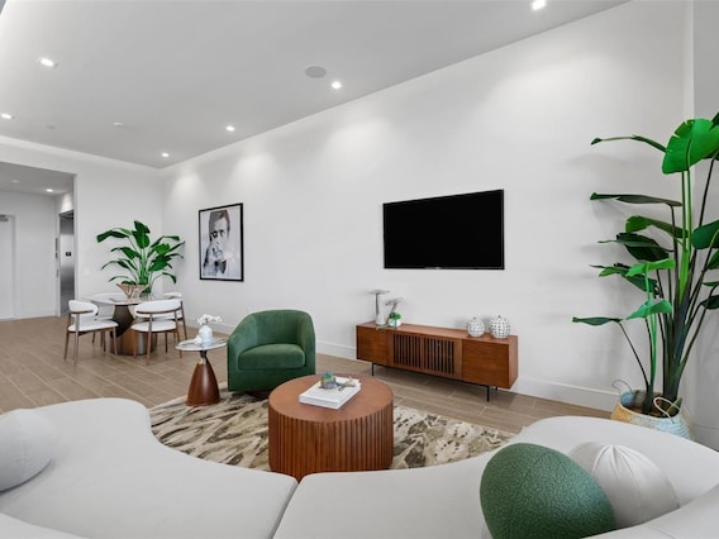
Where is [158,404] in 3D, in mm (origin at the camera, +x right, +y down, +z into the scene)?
(-1790, 1201, 2988)

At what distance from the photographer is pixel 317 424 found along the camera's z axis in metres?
1.80

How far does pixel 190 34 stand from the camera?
3042mm

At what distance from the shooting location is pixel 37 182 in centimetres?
670

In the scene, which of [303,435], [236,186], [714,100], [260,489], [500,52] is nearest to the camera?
[260,489]

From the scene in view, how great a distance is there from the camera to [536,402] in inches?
119

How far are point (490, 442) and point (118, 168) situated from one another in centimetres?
782

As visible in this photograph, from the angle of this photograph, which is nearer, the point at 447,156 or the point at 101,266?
the point at 447,156

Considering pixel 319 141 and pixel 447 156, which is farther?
pixel 319 141

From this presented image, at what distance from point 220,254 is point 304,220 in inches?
83.1

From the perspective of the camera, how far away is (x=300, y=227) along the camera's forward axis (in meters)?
4.83

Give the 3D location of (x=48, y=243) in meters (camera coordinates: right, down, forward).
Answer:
(-7.45, -0.62, 8.01)

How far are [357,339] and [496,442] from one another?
1791 mm

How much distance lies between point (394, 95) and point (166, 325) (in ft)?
13.6

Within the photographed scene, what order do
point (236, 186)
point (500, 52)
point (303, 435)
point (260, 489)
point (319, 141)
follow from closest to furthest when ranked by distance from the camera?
point (260, 489) < point (303, 435) < point (500, 52) < point (319, 141) < point (236, 186)

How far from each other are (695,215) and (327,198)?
3.57m

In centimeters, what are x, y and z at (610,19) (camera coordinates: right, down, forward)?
(205, -204, 277)

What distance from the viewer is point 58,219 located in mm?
8011

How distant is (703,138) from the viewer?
1837 mm

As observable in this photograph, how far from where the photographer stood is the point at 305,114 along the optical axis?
4658 millimetres

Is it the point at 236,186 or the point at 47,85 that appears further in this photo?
the point at 236,186

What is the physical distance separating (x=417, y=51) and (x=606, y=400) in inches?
141

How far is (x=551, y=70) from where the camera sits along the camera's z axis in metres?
3.03
